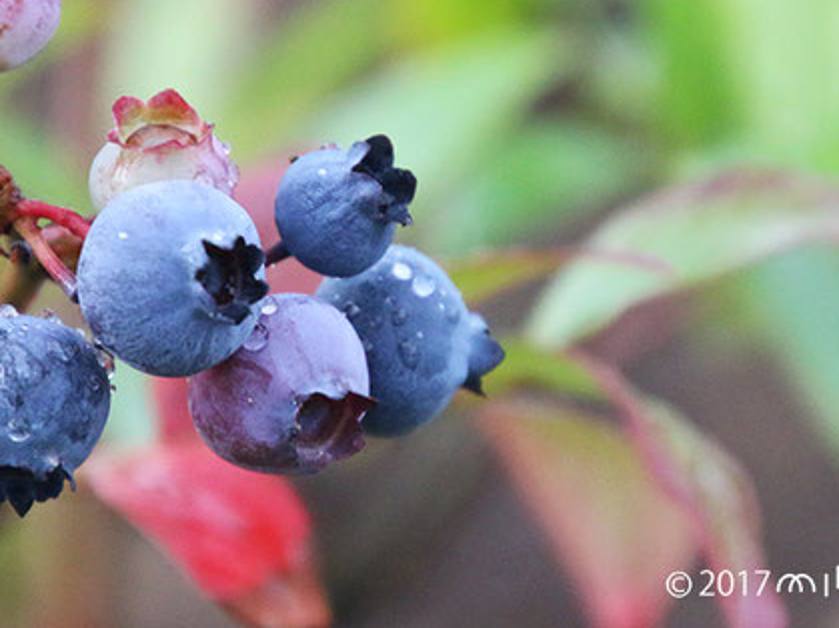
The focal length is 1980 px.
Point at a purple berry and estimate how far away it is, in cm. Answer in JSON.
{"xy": [287, 391], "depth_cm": 12.3}
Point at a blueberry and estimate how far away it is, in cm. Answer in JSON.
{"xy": [11, 407], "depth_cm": 12.0}
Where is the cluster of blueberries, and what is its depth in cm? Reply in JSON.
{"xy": [125, 271], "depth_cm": 11.8}
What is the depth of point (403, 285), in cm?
13.5
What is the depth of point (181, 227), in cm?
11.9
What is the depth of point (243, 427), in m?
0.124
